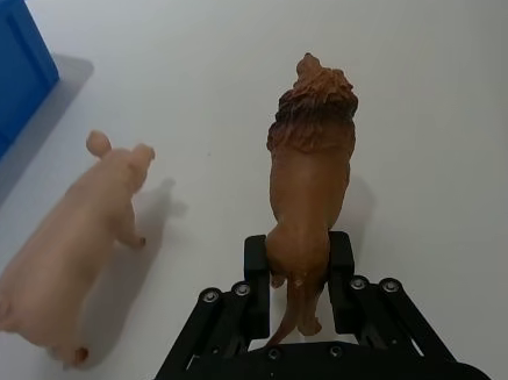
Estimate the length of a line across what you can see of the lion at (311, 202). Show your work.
True size ≈ 2.6 cm
Edge pixels: (270, 196), (341, 207)
Apparent size = √((341 - 270)² + (207 - 196)²) = 72 px
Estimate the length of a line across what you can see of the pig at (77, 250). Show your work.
True size ≈ 8.0 cm
Edge pixels: (31, 341), (129, 148)
Apparent size = √((129 - 31)² + (341 - 148)²) = 216 px
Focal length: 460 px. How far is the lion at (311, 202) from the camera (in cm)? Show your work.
Distance = focal length × true size / apparent size = 460 × 2.6 / 72 = 16.6 cm
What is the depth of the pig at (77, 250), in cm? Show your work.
Distance = focal length × true size / apparent size = 460 × 8.0 / 216 = 17.0 cm
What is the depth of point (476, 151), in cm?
25.4
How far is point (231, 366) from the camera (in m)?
0.107
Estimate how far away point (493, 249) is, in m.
0.213
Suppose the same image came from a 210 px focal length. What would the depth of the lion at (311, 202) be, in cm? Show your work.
Distance = focal length × true size / apparent size = 210 × 2.6 / 72 = 7.6 cm
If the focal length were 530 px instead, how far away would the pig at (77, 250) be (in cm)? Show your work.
Distance = focal length × true size / apparent size = 530 × 8.0 / 216 = 19.6 cm
